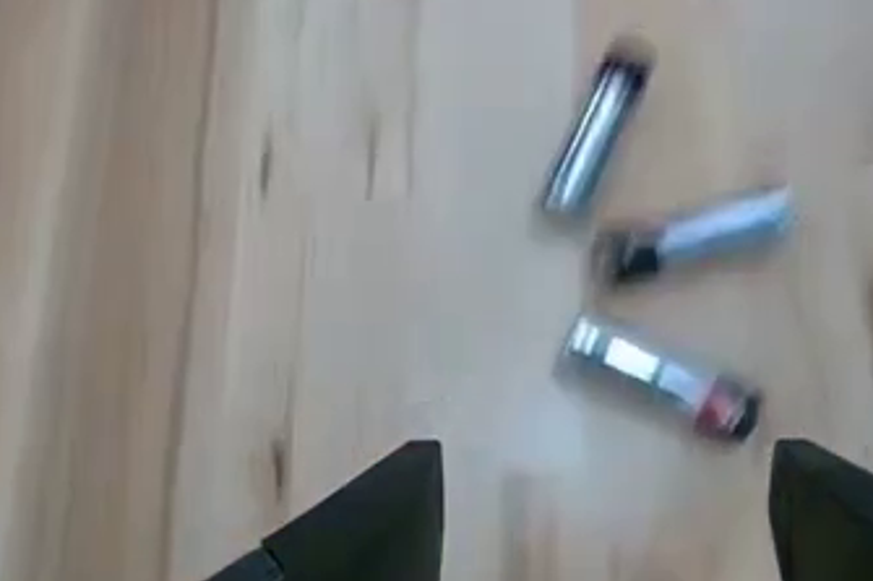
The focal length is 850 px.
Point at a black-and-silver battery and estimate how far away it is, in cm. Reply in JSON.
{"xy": [608, 353], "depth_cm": 20.0}
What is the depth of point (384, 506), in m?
0.083
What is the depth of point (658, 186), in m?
0.223
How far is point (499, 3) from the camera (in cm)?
23.2
